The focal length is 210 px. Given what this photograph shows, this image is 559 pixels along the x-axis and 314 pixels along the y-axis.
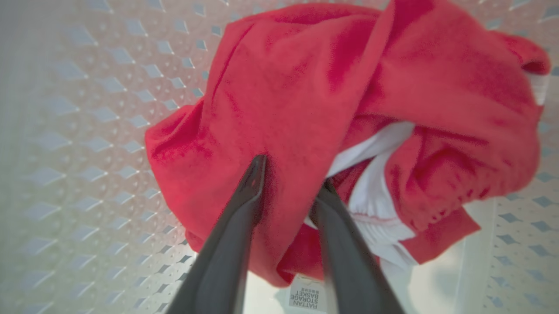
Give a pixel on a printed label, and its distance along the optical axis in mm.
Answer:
(308,298), 157 mm

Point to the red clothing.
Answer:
(305, 87)

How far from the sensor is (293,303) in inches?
6.26
